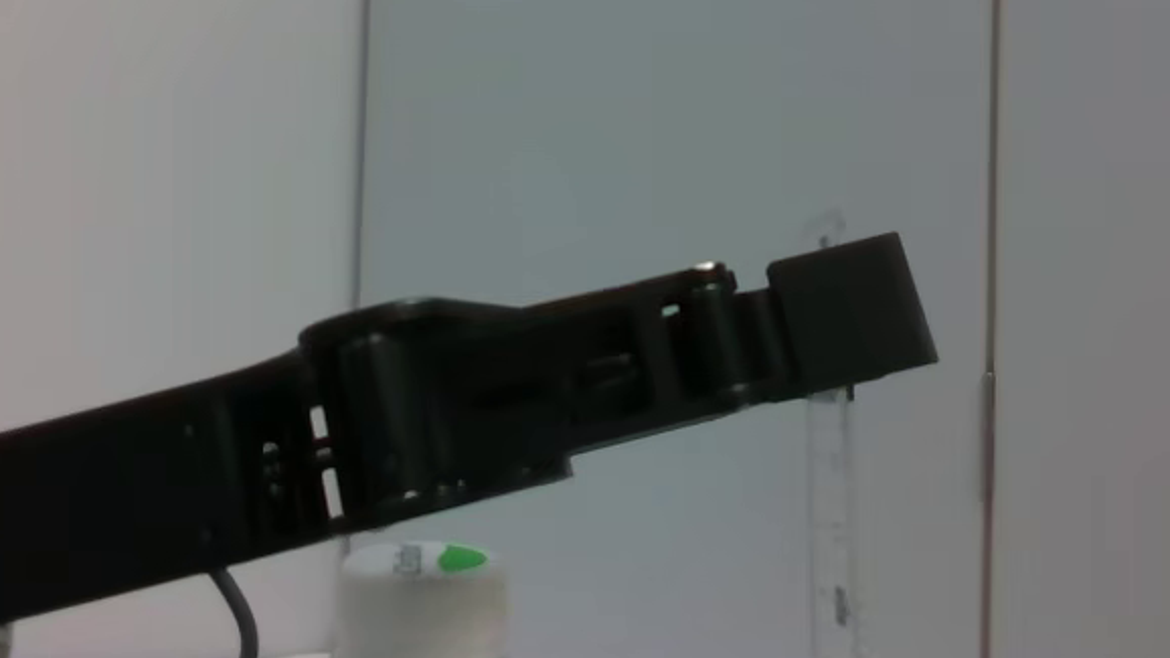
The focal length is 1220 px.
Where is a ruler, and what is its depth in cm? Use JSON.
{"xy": [834, 590], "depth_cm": 50.7}
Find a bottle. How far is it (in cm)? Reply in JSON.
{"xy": [422, 604], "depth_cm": 22.2}
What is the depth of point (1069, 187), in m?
0.452
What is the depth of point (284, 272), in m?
0.753
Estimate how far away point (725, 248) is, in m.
0.564
